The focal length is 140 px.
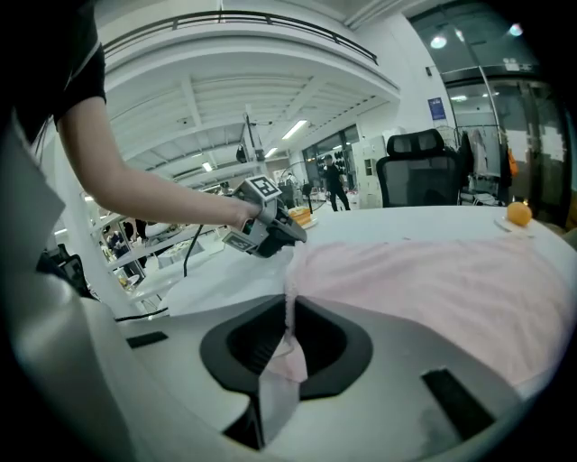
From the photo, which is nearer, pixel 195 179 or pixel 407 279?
pixel 407 279

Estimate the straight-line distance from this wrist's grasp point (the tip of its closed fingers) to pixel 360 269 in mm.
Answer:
151

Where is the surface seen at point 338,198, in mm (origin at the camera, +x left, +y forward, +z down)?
(-1394, 3729, -883)

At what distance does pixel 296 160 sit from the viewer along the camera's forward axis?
526.0 centimetres

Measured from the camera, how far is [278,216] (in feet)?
0.993

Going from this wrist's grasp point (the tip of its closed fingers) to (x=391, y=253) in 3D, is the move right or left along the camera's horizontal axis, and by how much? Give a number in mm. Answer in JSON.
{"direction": "right", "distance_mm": 194}

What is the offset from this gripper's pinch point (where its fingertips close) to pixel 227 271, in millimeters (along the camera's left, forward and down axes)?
(176, 261, 71)

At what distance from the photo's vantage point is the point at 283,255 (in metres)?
0.378

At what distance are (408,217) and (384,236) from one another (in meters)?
0.169

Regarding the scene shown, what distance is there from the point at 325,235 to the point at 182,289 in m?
0.470

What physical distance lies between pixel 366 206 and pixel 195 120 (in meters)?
4.523

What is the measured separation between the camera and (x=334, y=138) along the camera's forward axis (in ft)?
14.639

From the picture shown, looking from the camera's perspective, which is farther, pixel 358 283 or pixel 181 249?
pixel 181 249

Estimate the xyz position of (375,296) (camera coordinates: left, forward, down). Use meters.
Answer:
(-0.114, 0.153, 0.090)

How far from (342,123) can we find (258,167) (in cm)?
415.7

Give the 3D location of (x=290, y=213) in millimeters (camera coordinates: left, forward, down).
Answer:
(-3, 540, -62)

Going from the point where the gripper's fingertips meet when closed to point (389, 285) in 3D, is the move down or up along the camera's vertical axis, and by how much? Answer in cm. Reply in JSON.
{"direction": "down", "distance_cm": 2.7}

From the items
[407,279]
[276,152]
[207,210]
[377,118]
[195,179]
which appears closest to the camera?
[407,279]

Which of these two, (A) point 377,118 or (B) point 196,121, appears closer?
(B) point 196,121

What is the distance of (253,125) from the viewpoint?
108.0 cm

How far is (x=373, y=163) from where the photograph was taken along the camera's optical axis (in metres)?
2.936

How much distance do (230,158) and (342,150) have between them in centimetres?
422.4

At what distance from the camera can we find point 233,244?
264 millimetres

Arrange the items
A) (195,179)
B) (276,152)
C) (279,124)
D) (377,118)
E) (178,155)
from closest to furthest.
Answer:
(195,179)
(178,155)
(377,118)
(279,124)
(276,152)

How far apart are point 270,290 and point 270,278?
0.125 feet

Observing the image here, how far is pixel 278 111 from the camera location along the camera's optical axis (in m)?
2.726

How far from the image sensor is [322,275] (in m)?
0.205
